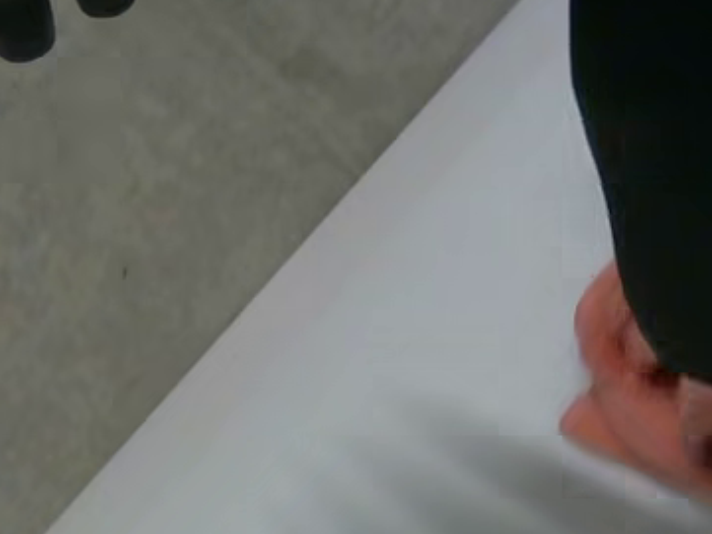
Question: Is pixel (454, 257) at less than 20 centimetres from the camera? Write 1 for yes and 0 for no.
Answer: 0

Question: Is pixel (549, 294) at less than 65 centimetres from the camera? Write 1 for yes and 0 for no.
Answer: 1

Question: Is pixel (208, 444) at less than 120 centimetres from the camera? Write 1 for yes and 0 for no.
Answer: 1

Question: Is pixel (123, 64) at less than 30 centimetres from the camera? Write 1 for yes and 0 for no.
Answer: 0

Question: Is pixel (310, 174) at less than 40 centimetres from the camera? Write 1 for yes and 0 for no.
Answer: 0

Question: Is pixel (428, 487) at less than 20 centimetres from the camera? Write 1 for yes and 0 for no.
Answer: 0

